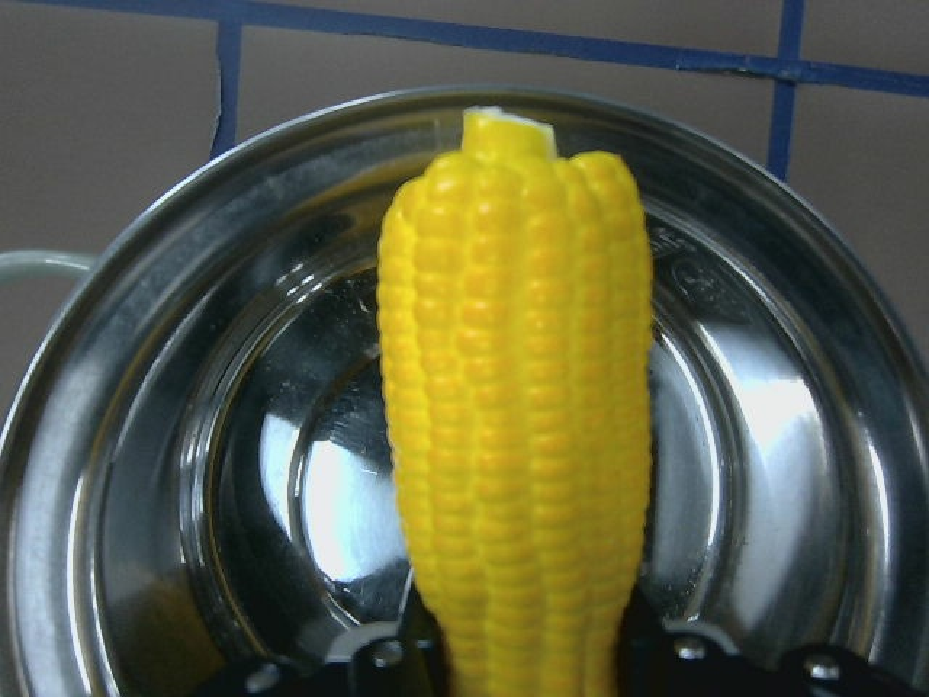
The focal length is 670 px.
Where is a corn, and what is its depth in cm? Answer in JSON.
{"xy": [514, 265], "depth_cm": 11.1}
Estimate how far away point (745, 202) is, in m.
0.167
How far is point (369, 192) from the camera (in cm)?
16.8
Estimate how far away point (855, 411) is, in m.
0.178
